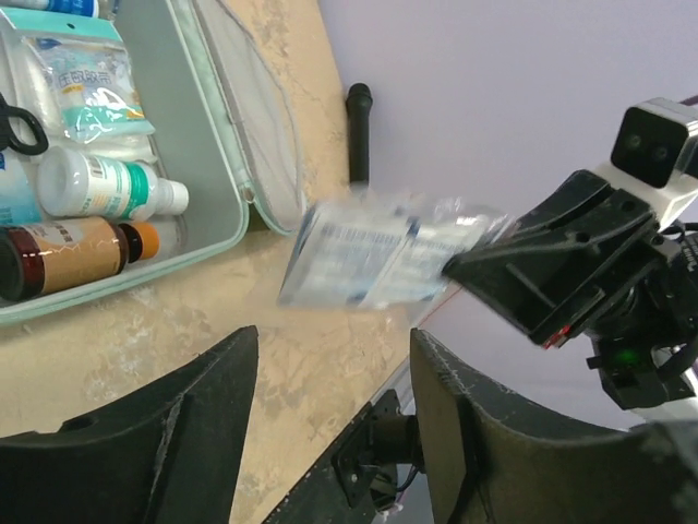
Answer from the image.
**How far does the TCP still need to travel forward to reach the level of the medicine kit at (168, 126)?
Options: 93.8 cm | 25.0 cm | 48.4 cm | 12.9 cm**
25.0 cm

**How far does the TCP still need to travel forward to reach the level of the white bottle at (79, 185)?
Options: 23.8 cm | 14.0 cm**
14.0 cm

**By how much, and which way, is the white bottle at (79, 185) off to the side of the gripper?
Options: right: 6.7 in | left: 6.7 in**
left: 6.7 in

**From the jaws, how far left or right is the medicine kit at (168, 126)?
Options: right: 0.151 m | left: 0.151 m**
left: 0.151 m

